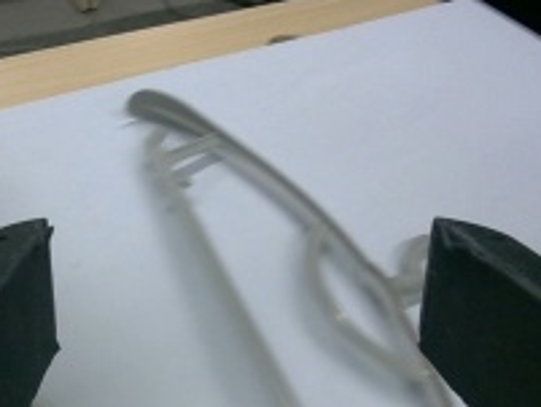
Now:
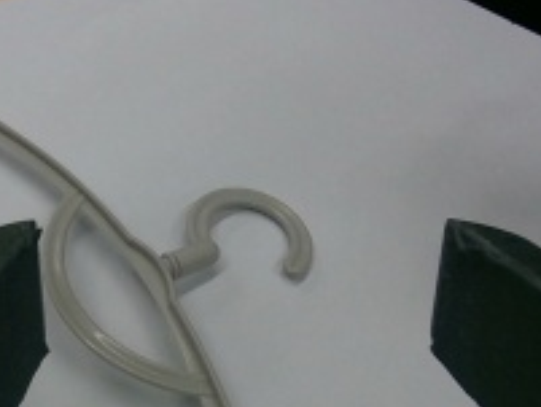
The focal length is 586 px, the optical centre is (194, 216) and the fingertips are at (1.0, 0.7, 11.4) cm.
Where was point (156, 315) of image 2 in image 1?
[384, 320]
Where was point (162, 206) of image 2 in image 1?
[380, 240]
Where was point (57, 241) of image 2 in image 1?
[313, 256]
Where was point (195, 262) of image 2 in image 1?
[413, 286]
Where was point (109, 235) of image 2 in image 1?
[344, 256]
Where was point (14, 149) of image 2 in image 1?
[268, 180]
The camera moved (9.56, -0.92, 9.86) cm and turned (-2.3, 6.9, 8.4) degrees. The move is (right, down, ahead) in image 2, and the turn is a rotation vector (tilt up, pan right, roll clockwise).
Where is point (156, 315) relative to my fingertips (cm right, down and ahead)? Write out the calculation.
In image 1: (384, 320)
Lens distortion: small
Corrected for the turn = (384, 320) rotated by (2.3, -6.9, -8.4) degrees = (319, 270)
Disparity in x = 319 − 156 = 163 px
Pixels from centre = 319 − 194 = 125 px
Depth = (focal length × move right − pixels from centre × move ahead) / disparity = (586 × 9.56 − 125 × 9.86) / 163 = (5602.16 − 1232.5) / 163 = 4369.66 / 163 = 26.8 cm
Right of the camera = (x − centre x) × depth / focal length = (156 − 194) × 26.8 / 586 = -1.7 cm
Down from the camera = (y − centre y) × depth / focal length = (315 − 216) × 26.8 / 586 = 4.5 cm
Offset = (right, down, depth) − fingertips = (-1.7, 4.5, 26.8) − (1.0, 0.7, 11.4) = (-2.7, 3.8, 15.4) cm
Would the fingertips close on that exact spot? no
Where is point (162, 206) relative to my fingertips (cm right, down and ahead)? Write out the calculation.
In image 1: (380, 240)
Lens distortion: small
Corrected for the turn = (380, 240) rotated by (2.3, -6.9, -8.4) degrees = (305, 195)
Disparity in x = 305 − 162 = 143 px
Pixels from centre = 305 − 194 = 111 px
Depth = (focal length × move right − pixels from centre × move ahead) / disparity = (586 × 9.56 − 111 × 9.86) / 143 = (5602.16 − 1094.46) / 143 = 4507.7 / 143 = 31.5 cm
Right of the camera = (x − centre x) × depth / focal length = (162 − 194) × 31.5 / 586 = -1.7 cm
Down from the camera = (y − centre y) × depth / focal length = (206 − 216) × 31.5 / 586 = -0.5 cm
Offset = (right, down, depth) − fingertips = (-1.7, -0.5, 31.5) − (1.0, 0.7, 11.4) = (-2.7, -1.2, 20.1) cm
Would the fingertips close on that exact spot? no
